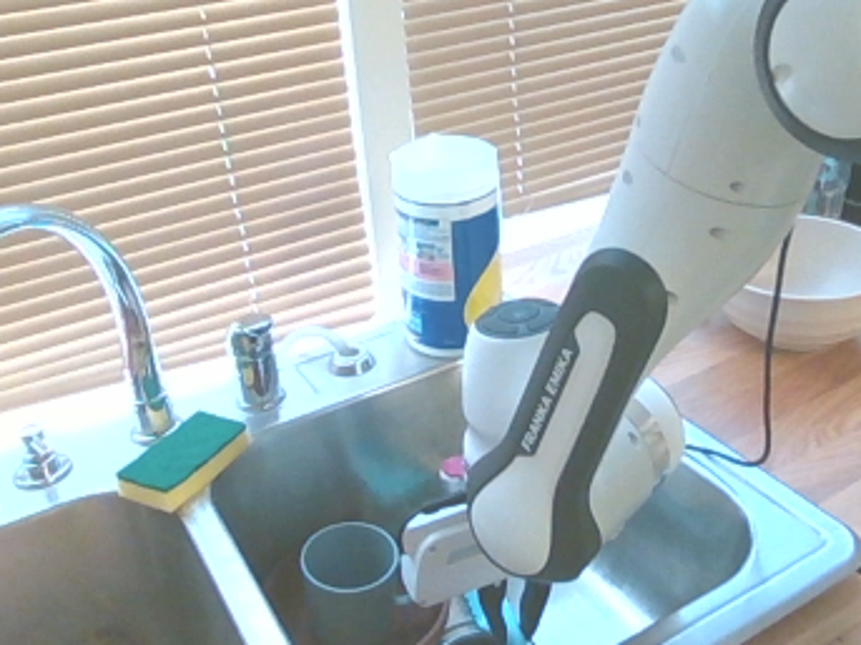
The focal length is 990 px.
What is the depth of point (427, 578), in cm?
79.8
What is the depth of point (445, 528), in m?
0.794
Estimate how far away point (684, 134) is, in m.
0.541
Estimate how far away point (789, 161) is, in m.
0.534
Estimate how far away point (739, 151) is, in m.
0.530
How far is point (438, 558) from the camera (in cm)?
79.4
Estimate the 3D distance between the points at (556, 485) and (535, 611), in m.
0.321
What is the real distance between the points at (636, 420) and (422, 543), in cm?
21.5
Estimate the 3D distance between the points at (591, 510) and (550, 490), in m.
0.031
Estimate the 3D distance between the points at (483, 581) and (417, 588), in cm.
6.0
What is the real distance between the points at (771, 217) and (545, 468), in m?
0.209
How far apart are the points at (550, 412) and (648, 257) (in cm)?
11.8
